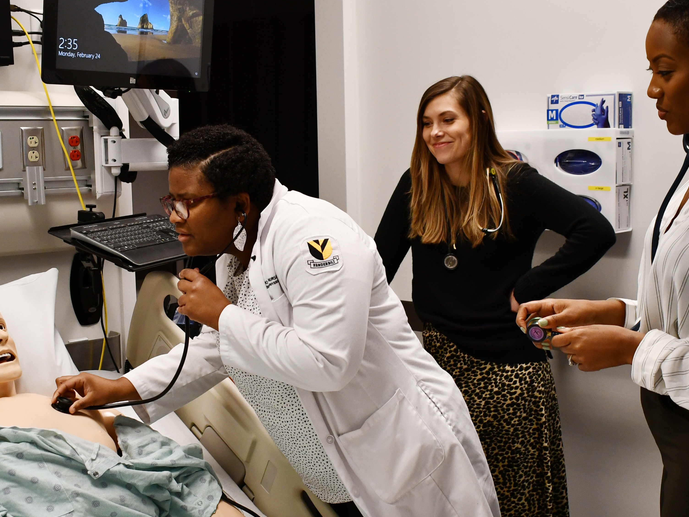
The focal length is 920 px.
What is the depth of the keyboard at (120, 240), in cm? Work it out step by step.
Edge pixels: (74, 237), (170, 223)
True size ≈ 24.6 cm
Size in pixels = √((170 - 74)² + (237 - 223)²) = 97 px
Depth = focal length · true size / size in pixels = 920 · 24.6 / 97 = 233.3 cm
